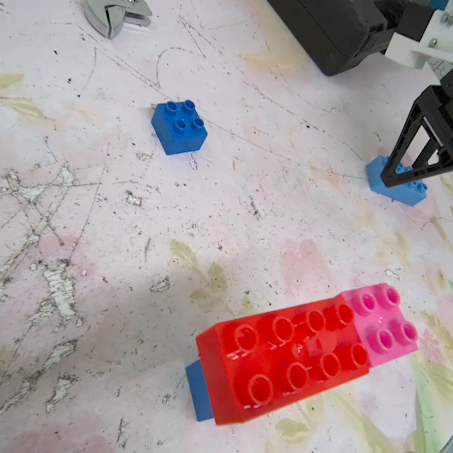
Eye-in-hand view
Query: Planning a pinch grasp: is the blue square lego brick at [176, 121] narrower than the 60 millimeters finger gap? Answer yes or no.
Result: yes
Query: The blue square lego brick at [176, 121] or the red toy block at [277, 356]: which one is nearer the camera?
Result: the red toy block
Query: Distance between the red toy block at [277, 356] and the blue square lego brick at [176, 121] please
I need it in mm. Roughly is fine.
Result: around 207 millimeters
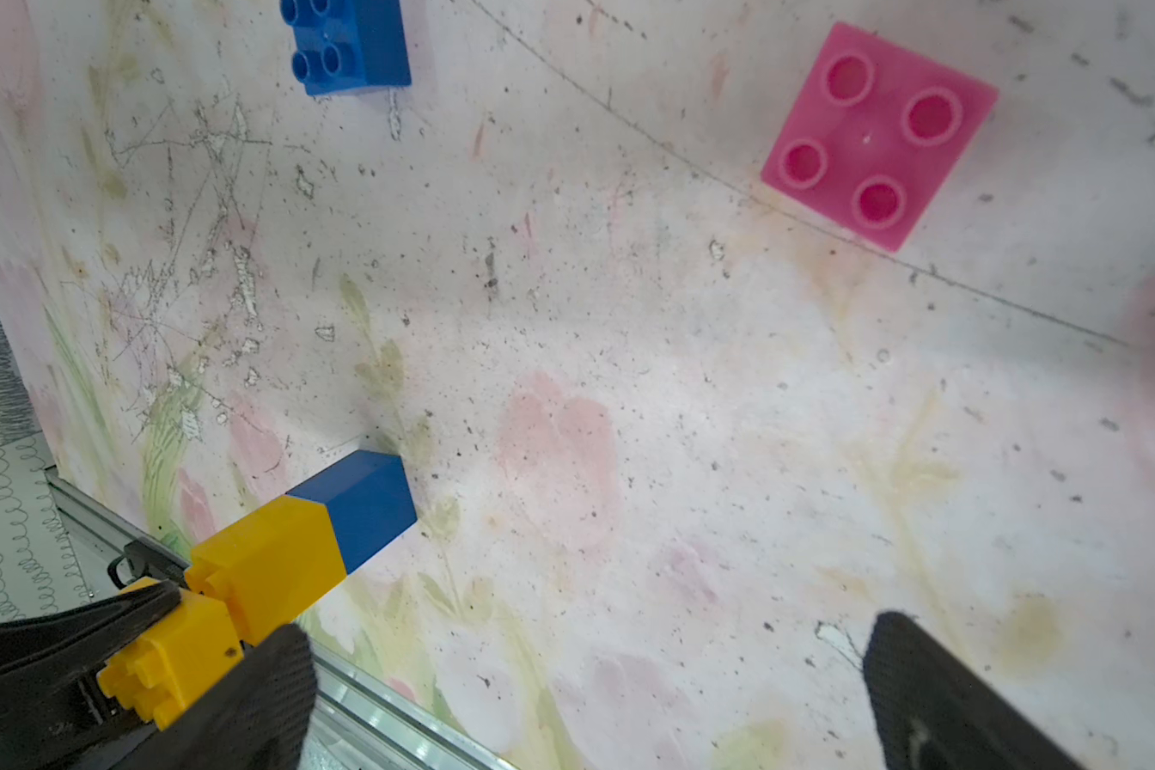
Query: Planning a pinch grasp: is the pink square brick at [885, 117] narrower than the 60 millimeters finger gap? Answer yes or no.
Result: yes
